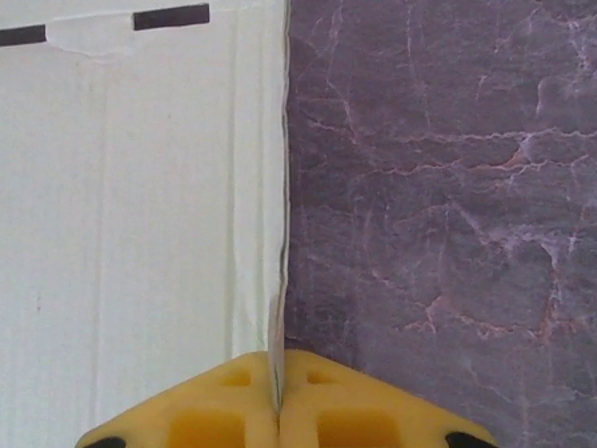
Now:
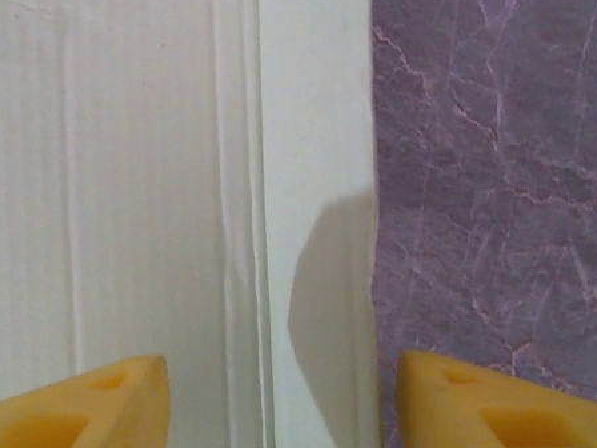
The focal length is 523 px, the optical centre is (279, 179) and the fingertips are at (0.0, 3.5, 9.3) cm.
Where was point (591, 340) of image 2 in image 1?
[503, 280]
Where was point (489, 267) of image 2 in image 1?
[378, 238]
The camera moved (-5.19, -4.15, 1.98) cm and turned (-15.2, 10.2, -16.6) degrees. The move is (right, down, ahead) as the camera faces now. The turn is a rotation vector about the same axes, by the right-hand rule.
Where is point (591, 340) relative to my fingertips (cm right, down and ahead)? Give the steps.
In image 1: (503, 280)
Lens distortion: small
With the camera's turn undone = (503, 280) rotated by (15.2, -10.2, 16.6) degrees = (380, 182)
Disparity in x = 380 - 591 = -211 px
Pixels from centre = 380 - 279 = 101 px
Depth = (focal length × move right - pixels from centre × move ahead) / disparity = (523 × (-5.19) - 101 × 1.98) / (-211) = (-2714.37 - 199.98) / (-211) = -2914.35 / (-211) = 13.8 cm
Right of the camera = (x - centre x) × depth / focal length = (591 - 279) × 13.8 / 523 = 8.2 cm
Down from the camera = (y - centre y) × depth / focal length = (340 - 179) × 13.8 / 523 = 4.2 cm
Offset = (right, down, depth) - fingertips = (8.2, 4.2, 13.8) - (0.0, 3.5, 9.3) = (8.2, 0.7, 4.5) cm
Would the fingertips close on that exact spot? no
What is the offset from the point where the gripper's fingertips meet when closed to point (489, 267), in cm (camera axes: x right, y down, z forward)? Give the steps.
In image 1: (378, 238)
Lens distortion: small
With the camera's turn undone = (378, 238) rotated by (15.2, -10.2, 16.6) degrees = (284, 112)
Disparity in x = 284 - 489 = -205 px
Pixels from centre = 284 - 279 = 5 px
Depth = (focal length × move right - pixels from centre × move ahead) / disparity = (523 × (-5.19) - 5 × 1.98) / (-205) = (-2714.37 - 9.9) / (-205) = -2724.27 / (-205) = 13.3 cm
Right of the camera = (x - centre x) × depth / focal length = (489 - 279) × 13.3 / 523 = 5.3 cm
Down from the camera = (y - centre y) × depth / focal length = (267 - 179) × 13.3 / 523 = 2.2 cm
Offset = (right, down, depth) - fingertips = (5.3, 2.2, 13.3) - (0.0, 3.5, 9.3) = (5.3, -1.3, 4.0) cm
Would the fingertips close on that exact spot? no
